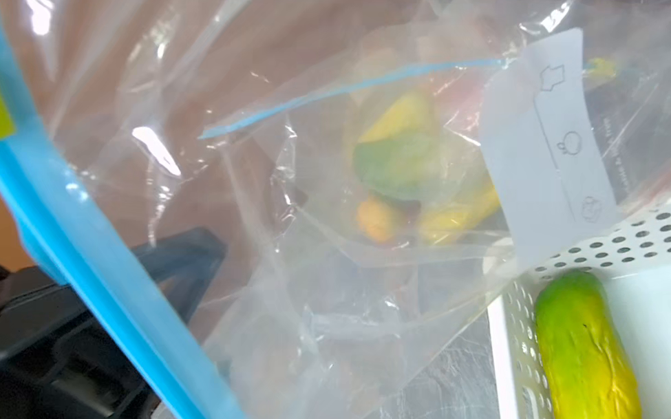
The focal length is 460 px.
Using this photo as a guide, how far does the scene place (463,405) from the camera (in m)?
0.395

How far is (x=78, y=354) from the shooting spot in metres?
0.173

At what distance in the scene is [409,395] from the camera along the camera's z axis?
1.408ft

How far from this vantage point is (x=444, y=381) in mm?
414

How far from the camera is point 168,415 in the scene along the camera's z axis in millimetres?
326

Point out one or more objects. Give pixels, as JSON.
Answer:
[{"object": "white label", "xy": [552, 148]}]

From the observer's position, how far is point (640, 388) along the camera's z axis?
0.322 m
